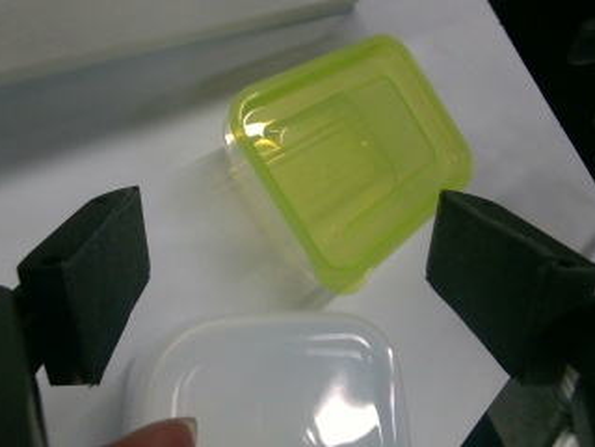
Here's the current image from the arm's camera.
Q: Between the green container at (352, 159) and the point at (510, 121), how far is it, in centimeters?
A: 21.0
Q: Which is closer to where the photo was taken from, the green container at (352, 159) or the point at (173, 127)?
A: point at (173, 127)
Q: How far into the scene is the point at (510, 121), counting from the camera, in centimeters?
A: 40.6
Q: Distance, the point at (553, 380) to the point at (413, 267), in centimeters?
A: 20.8
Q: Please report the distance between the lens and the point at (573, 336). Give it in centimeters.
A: 8.2
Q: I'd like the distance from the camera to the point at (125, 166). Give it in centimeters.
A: 20.6
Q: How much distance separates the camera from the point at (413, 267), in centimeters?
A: 29.3
